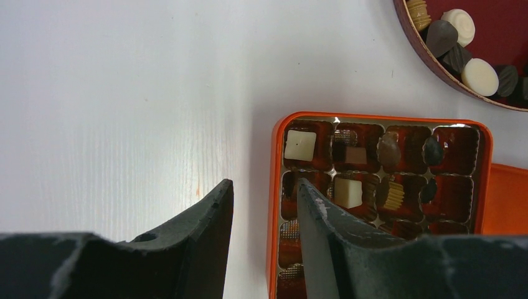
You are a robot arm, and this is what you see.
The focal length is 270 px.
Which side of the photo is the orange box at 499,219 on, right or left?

right

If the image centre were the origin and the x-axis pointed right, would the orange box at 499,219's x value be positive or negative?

positive

